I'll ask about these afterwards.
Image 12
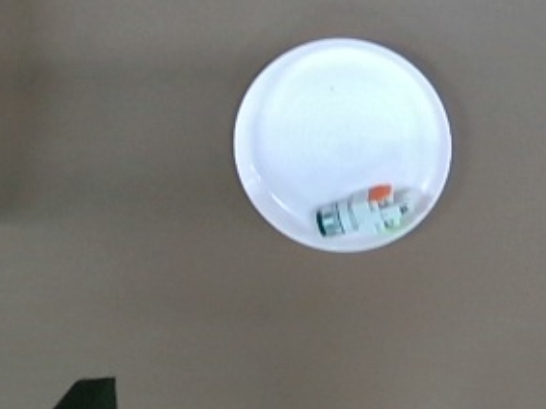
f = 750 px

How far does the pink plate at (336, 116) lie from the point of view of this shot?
63.8cm.
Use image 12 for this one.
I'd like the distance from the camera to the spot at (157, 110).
67.0cm.
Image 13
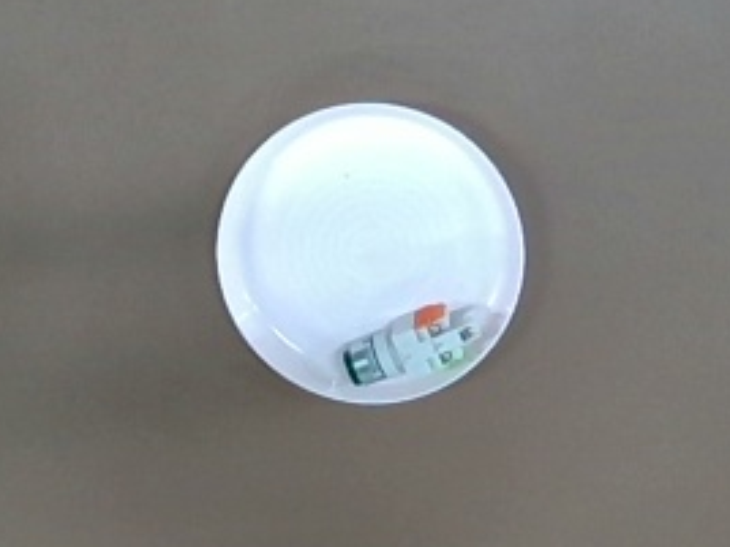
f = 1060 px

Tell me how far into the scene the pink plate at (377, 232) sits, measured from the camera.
64.4cm.
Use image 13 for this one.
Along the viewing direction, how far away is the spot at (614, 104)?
61.8cm.
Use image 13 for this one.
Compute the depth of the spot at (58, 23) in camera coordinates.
63.7cm.
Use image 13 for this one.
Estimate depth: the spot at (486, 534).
68.6cm.
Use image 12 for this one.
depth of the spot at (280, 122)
64.6cm.
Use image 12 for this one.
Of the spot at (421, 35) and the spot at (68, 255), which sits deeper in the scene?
The spot at (68, 255).
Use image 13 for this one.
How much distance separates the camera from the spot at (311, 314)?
65.6cm.
